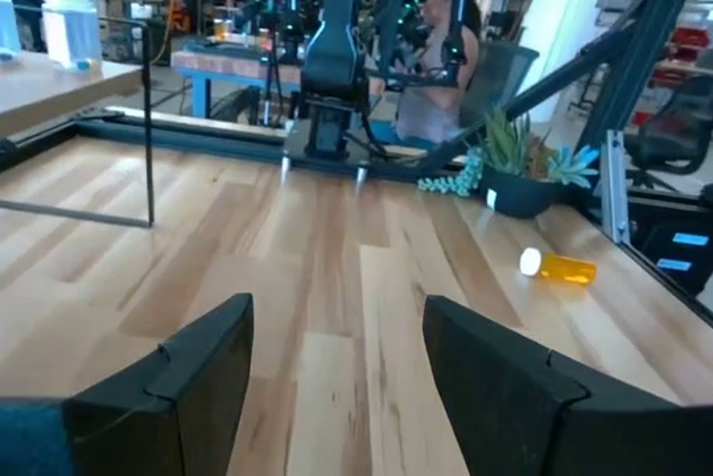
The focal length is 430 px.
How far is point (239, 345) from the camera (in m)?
0.088
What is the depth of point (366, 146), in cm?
61.6
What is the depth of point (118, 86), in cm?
31.0
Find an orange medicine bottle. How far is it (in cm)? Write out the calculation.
Location: (544, 265)
Edges: (520, 259), (593, 277)
Apparent size = √((593 − 520)² + (277 − 259)²) = 75 px
Real size ≈ 7.1 cm
Distance = focal length × real size ÷ apparent size = 430 × 7.1 ÷ 75 = 40.7 cm
